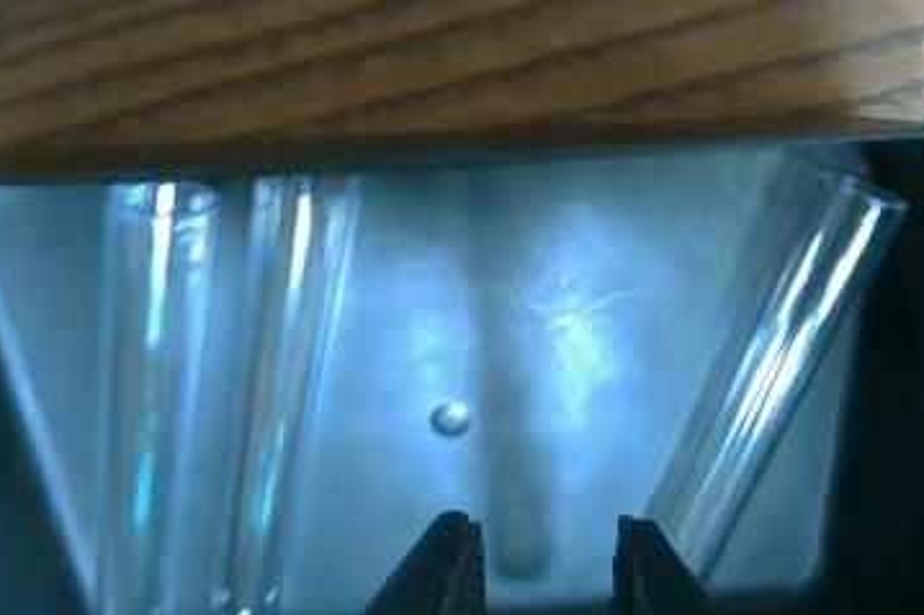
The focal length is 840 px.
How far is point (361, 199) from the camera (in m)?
0.15
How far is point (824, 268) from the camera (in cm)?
16.1
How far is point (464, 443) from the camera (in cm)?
17.3
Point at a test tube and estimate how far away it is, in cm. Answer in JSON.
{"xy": [158, 212], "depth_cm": 14.8}
